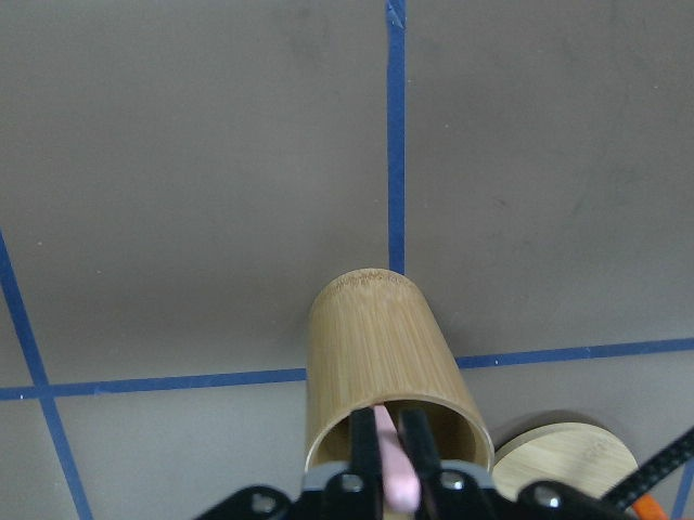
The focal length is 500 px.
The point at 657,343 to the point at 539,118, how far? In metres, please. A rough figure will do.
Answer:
0.19 metres.
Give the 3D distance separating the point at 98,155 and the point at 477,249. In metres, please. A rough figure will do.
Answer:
0.23 metres.
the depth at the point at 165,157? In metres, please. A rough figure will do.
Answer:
0.28 metres.
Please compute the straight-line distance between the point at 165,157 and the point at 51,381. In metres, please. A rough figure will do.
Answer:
0.18 metres.
